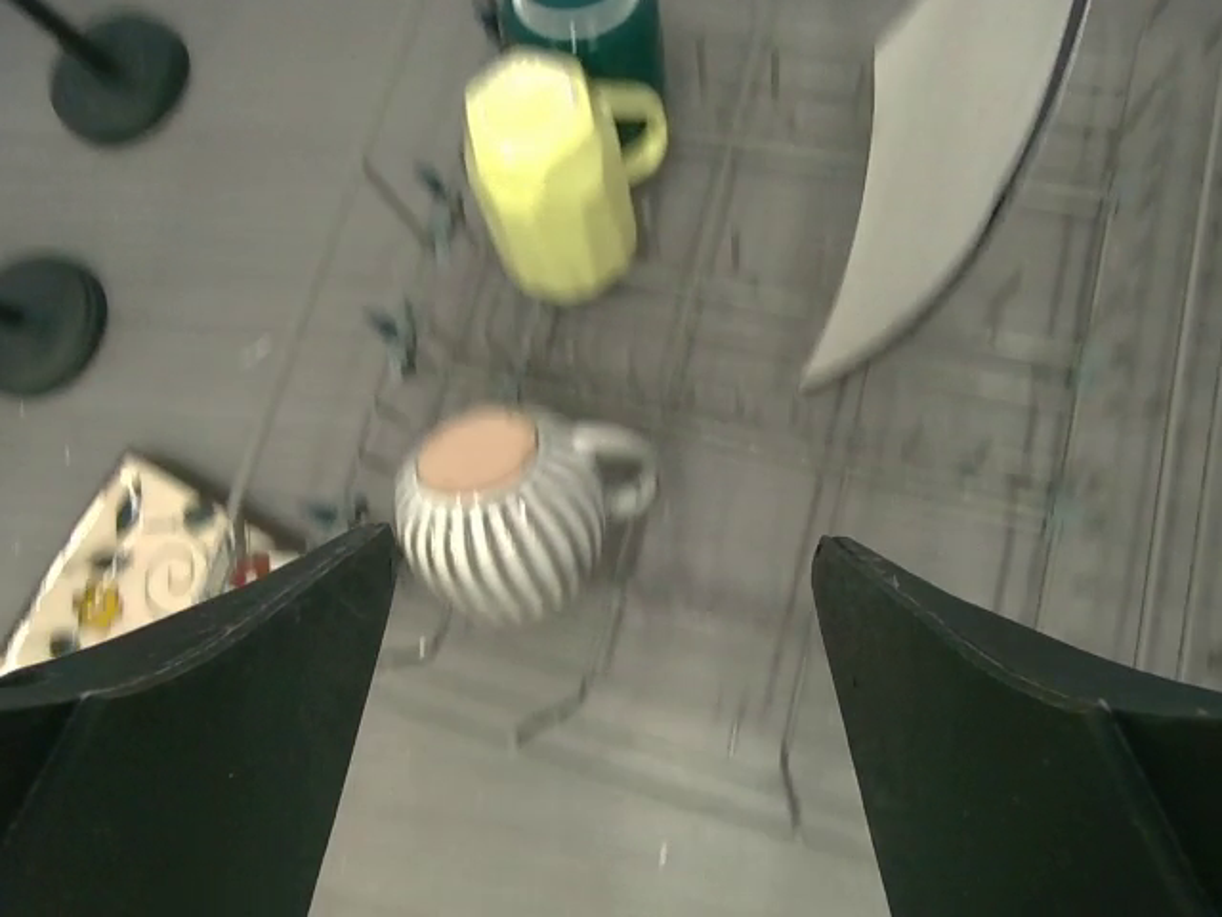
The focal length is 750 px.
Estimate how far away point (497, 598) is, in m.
0.341
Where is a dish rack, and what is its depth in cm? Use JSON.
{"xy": [1024, 453], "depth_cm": 42.6}
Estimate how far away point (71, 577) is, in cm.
49.2
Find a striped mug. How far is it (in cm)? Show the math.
Location: (506, 505)
Opposite edges: (438, 595), (576, 422)
Size in the image = √((576 - 438)² + (595 - 422)²) = 221 px
True size ≈ 10.4 cm
Depth = focal length · true size / size in the image = 750 · 10.4 / 221 = 35.3 cm
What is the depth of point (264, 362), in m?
0.517
